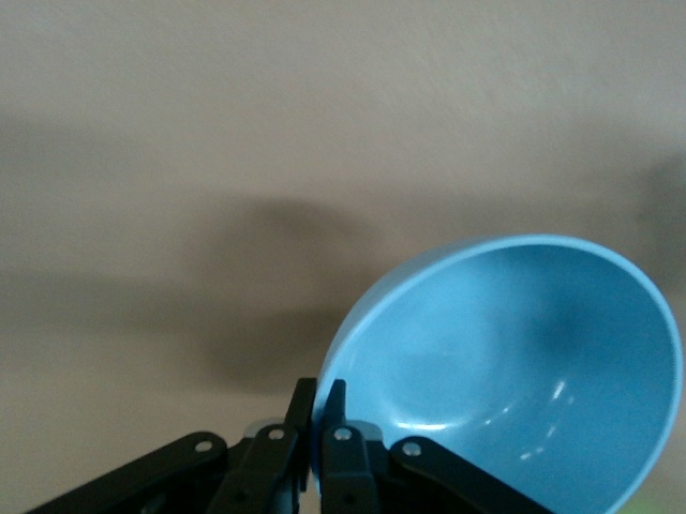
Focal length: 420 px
lens-to-surface at (282, 479) distance (cm): 9.8
est. distance the surface at (194, 241) to the surface at (282, 479) (cm): 17.8
3D dist the surface at (659, 307) to the surface at (316, 444) (cm): 12.5
the surface at (316, 444) camera distance (cm): 13.2
est. distance the surface at (331, 350) to the surface at (41, 35) (cm): 20.7
depth margin the surface at (125, 271) over the surface at (659, 307) (cm): 10.3
depth of the surface at (194, 241) (cm): 24.7
depth of the surface at (331, 350) (cm): 13.8
